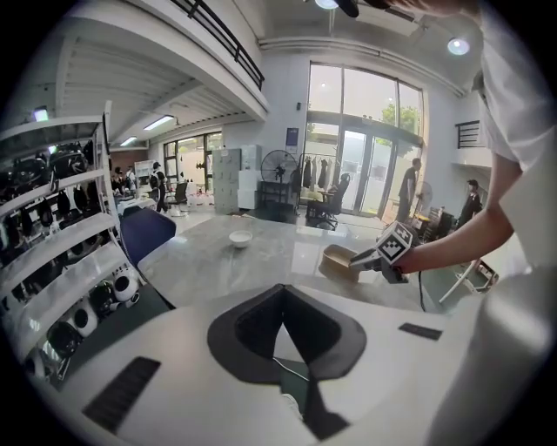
**Question:** Find the distance between the point at (299, 223) and the camera. I need it in m. Roughly is fine.
**Answer:** 2.8

**Question:** How far is the point at (243, 118) from me, looking through this camera? I need it in m. Roughly is fine.
**Answer:** 2.9

**Question:** By how much does the camera's distance to the point at (183, 143) exceed its distance to the point at (316, 126)? I need it in m. Roughly is fine.
**Answer:** 0.8

**Question:** Determine whether the point at (265, 259) is positioned at a distance of less than 1.2 m from the camera. Yes or no?
**Answer:** yes

**Question:** how far away is the point at (380, 232) from the camera in this shot
I need it in m. Roughly is fine.
**Answer:** 2.6

**Question:** Straight-line distance, the point at (395, 212) to the point at (243, 118)? I need it in m. Roughly is fine.
**Answer:** 4.6

**Question:** Find the distance between the point at (395, 212) and the camera. I need it in m. Roughly is fine.
**Answer:** 2.7

